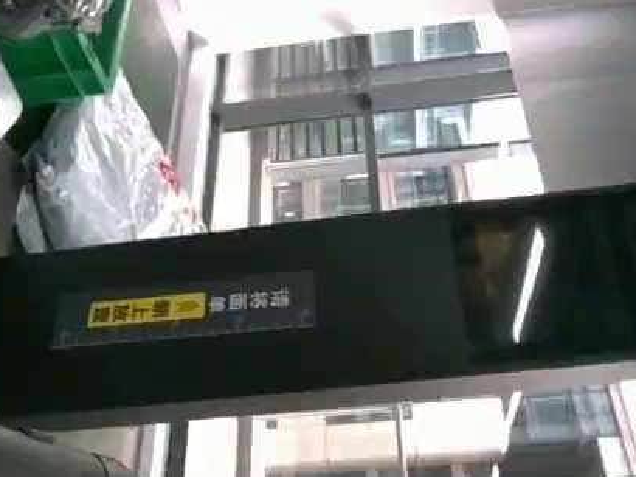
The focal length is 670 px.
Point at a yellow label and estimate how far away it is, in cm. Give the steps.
Location: (155, 309)
Opposite edges: (88, 315), (205, 305)
Size in the image = √((205 − 88)² + (315 − 305)²) = 117 px
Physical size ≈ 9.2 cm
Depth = focal length × physical size ÷ size in the image = 670 × 9.2 ÷ 117 = 52.7 cm
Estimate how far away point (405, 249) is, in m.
0.499
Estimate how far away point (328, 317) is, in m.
0.482
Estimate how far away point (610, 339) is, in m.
0.443
